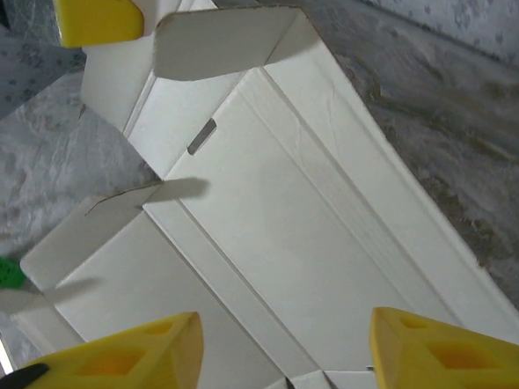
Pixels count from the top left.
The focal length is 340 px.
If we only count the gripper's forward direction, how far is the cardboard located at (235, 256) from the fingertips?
0.144 m
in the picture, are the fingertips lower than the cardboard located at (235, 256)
yes
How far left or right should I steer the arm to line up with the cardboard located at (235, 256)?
0.036 m left
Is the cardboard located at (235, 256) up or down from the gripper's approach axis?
down
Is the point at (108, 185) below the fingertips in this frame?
no
